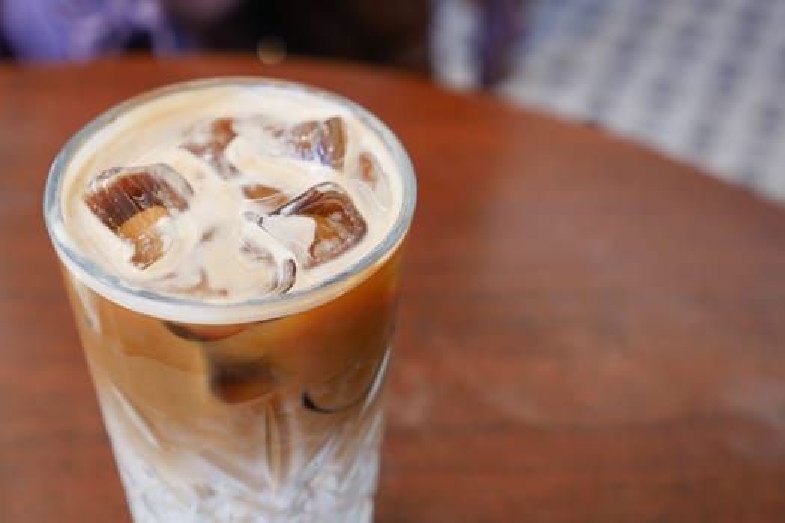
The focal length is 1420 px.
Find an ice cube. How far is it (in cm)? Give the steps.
Location: (139, 206)
Edge pixels: (102, 172), (172, 236)
Size in pixels = √((172 − 102)² + (236 − 172)²) = 95 px
Actual size ≈ 2.2 cm
Depth = focal length × actual size ÷ size in pixels = 1420 × 2.2 ÷ 95 = 32.9 cm
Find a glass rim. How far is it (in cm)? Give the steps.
Location: (241, 307)
Edge pixels: (47, 229), (411, 211)
Size in pixels = √((411 − 47)² + (229 − 211)²) = 364 px
Actual size ≈ 8.0 cm
Depth = focal length × actual size ÷ size in pixels = 1420 × 8.0 ÷ 364 = 31.2 cm
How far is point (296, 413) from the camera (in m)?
0.34
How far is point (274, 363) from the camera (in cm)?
32.0
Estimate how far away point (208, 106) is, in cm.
37.4
